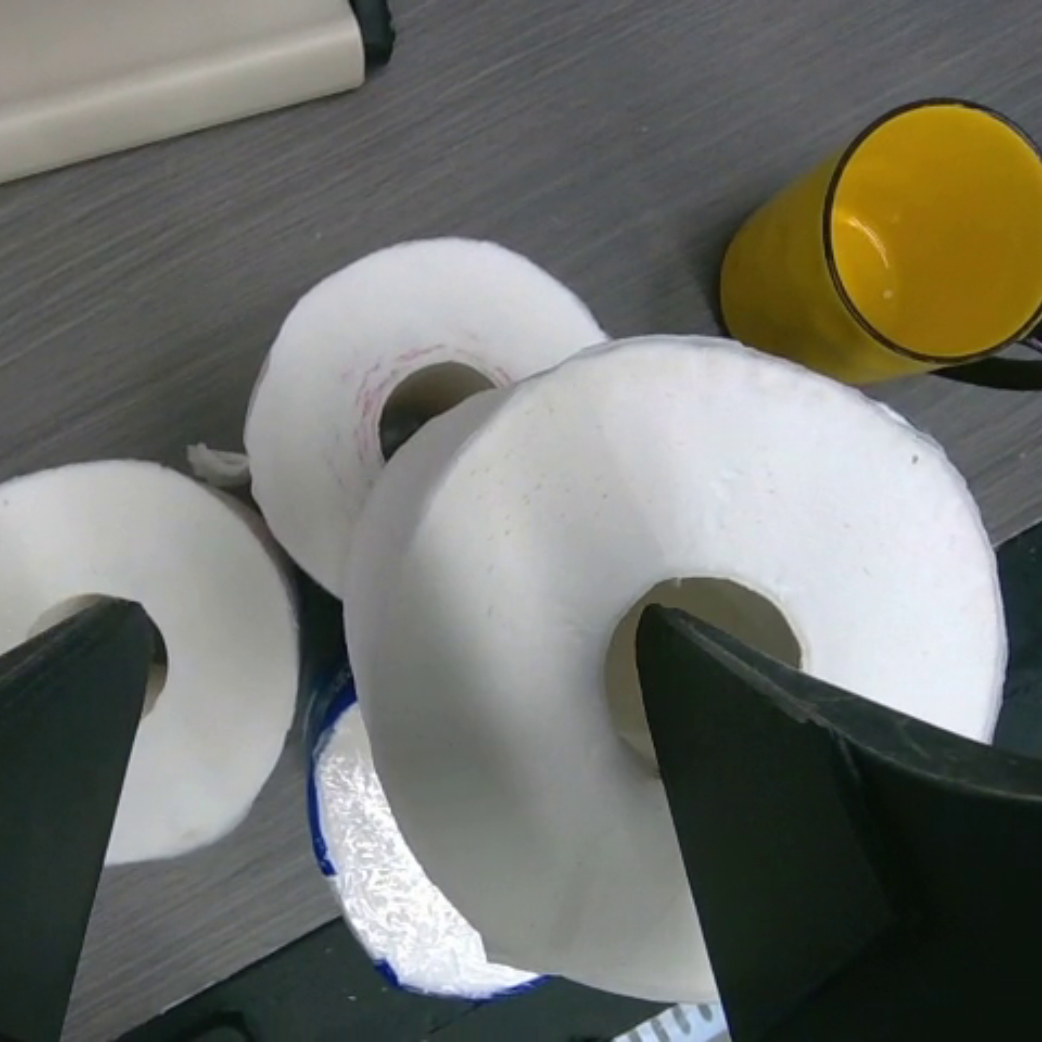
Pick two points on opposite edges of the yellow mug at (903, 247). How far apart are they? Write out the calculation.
True size ≈ 8.7 cm
Opposite edges: (903, 107), (903, 374)
Size in pixels = 374 - 107 = 267 px
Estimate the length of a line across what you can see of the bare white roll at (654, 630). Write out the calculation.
True size ≈ 10.5 cm
Opposite edges: (416, 854), (888, 411)
Size in pixels = √((888 - 416)² + (854 - 411)²) = 647 px
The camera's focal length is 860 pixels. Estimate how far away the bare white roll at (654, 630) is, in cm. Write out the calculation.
Distance = focal length · true size / size in pixels = 860 · 10.5 / 647 = 14.0 cm
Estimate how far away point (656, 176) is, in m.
0.36
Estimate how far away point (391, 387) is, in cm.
23.2
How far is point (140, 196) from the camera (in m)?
0.34
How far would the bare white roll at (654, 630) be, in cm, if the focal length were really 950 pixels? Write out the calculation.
Distance = focal length · true size / size in pixels = 950 · 10.5 / 647 = 15.4 cm
